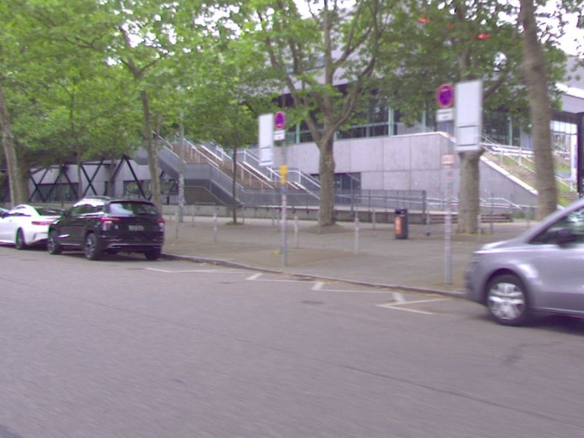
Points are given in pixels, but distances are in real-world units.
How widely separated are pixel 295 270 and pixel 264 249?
169 inches

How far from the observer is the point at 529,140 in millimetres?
11273

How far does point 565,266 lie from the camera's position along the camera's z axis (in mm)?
7304

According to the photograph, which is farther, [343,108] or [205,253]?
[343,108]

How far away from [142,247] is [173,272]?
4.53 meters

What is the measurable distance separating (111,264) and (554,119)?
1037 centimetres

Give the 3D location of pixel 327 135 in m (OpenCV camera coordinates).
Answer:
(1.49, -3.37, 27.32)

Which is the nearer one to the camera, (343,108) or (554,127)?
(554,127)

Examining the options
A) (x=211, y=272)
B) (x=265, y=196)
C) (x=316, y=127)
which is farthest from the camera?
(x=265, y=196)

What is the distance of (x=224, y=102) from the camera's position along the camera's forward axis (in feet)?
110

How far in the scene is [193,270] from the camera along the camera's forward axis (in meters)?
14.8

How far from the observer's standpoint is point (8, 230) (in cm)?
2288

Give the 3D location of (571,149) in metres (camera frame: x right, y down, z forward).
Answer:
(23.58, -5.68, 52.36)

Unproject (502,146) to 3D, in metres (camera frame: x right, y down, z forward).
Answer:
(3.70, -1.23, 11.12)

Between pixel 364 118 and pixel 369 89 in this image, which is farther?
pixel 364 118

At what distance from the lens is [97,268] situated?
14.8 m

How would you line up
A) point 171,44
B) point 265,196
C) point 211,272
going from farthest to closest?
point 265,196, point 171,44, point 211,272

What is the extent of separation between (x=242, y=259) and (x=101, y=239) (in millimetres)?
3451

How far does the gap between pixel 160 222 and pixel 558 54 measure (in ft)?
47.0

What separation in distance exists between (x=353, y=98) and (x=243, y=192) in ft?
49.2

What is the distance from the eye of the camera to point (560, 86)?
25.4 m

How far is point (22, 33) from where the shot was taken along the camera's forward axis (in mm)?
22115

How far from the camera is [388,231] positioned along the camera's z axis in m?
26.3
